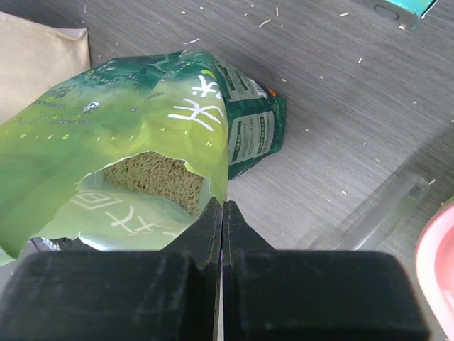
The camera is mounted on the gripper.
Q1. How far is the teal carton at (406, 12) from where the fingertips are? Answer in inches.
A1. 8.5

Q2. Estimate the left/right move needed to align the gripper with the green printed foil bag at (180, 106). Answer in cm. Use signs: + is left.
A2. 2.6

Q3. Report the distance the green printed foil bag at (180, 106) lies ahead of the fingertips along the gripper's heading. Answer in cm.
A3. 5.6

